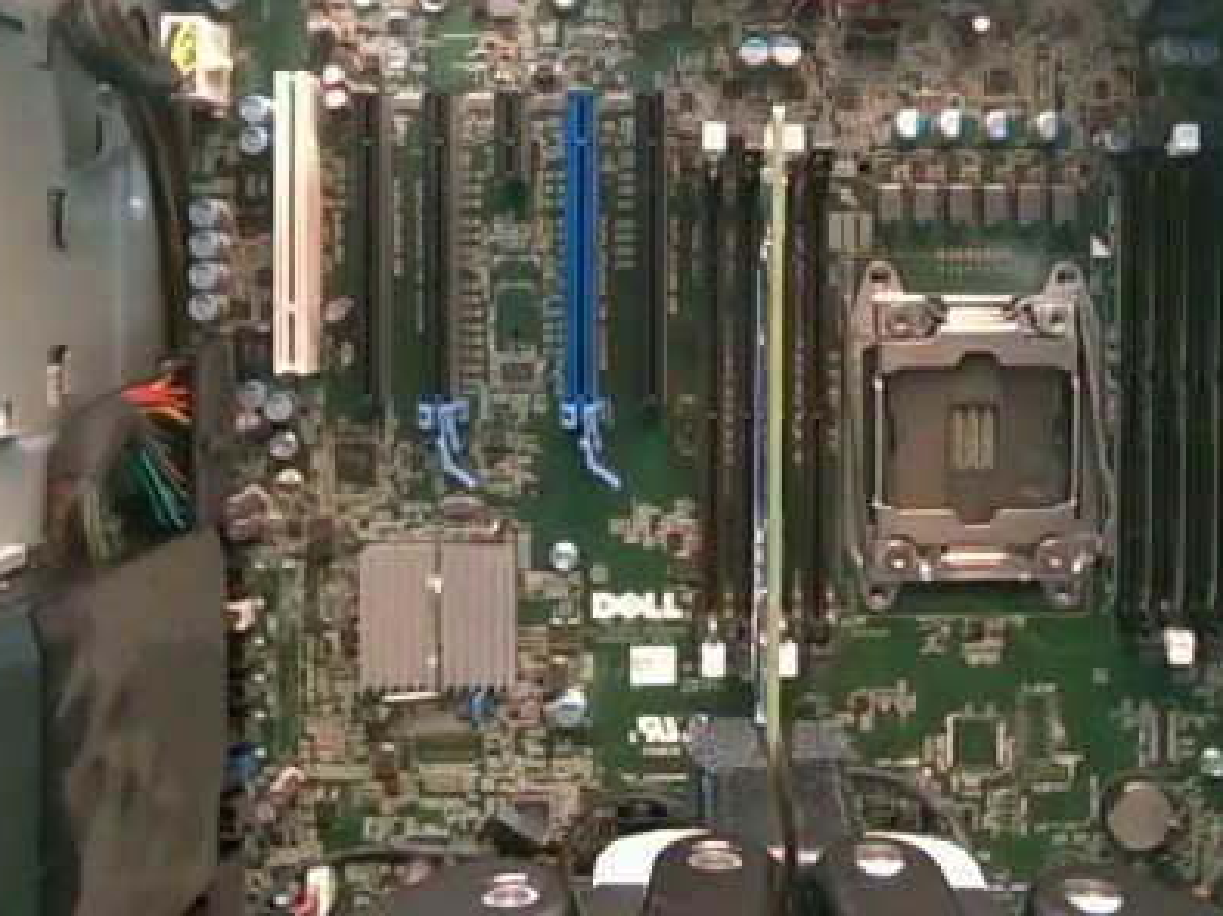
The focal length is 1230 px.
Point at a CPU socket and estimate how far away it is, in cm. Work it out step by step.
Location: (976, 485)
Edge pixels: (977, 296), (977, 582)
Apparent span = 582 - 296 = 286 px
Actual span: about 8.4 cm
Distance = focal length * actual span / apparent span = 1230 * 8.4 / 286 = 36.1 cm
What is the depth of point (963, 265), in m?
0.365
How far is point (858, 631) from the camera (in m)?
0.365
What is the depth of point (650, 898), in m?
0.089
